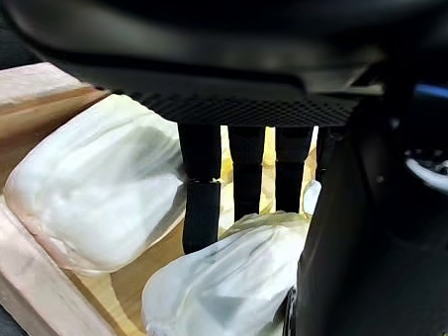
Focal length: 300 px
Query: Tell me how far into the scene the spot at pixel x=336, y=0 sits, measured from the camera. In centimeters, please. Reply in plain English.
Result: The camera sees the spot at pixel x=336, y=0 at a depth of 4.0 centimeters.
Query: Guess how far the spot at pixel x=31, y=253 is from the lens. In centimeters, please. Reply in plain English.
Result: The spot at pixel x=31, y=253 lies at roughly 13.6 centimeters from the camera.
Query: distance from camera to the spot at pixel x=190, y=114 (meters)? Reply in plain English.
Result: Looking through the camera, the spot at pixel x=190, y=114 is about 0.086 meters away.
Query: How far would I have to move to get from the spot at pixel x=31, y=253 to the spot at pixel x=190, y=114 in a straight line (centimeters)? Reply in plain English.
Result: The 3D distance between the spot at pixel x=31, y=253 and the spot at pixel x=190, y=114 comes to 10.0 centimeters.
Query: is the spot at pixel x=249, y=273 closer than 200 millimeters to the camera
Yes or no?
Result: yes
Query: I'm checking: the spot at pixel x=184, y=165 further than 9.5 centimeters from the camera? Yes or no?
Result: yes
